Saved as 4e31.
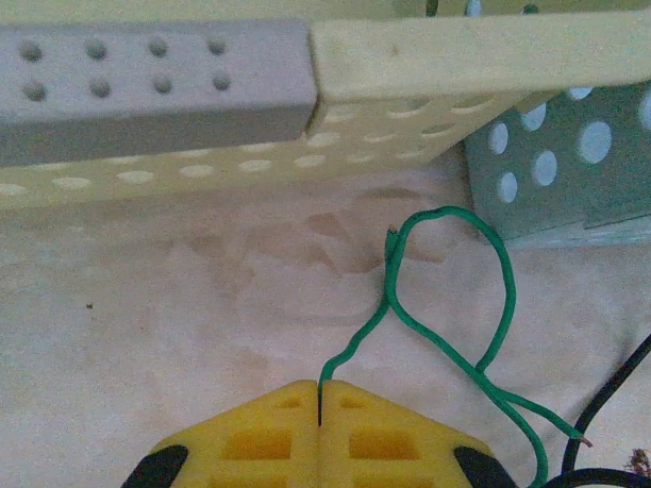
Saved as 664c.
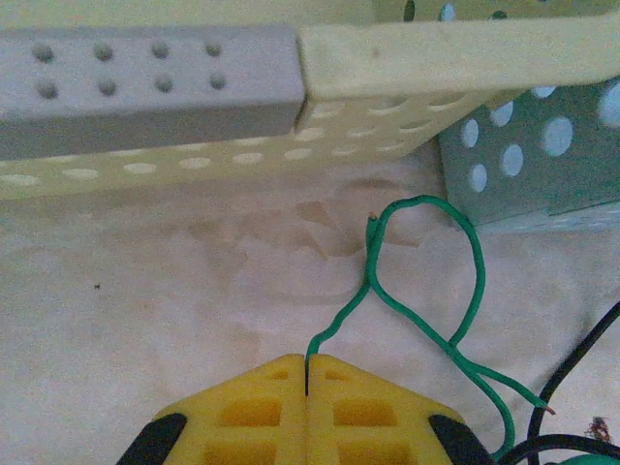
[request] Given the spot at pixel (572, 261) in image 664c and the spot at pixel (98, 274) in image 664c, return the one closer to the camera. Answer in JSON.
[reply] {"result": "spot at pixel (98, 274) in image 664c"}
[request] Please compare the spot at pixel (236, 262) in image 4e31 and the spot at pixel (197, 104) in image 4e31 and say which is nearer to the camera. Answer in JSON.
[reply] {"result": "spot at pixel (197, 104) in image 4e31"}
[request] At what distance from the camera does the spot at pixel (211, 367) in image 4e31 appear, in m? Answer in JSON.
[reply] {"result_m": 0.118}
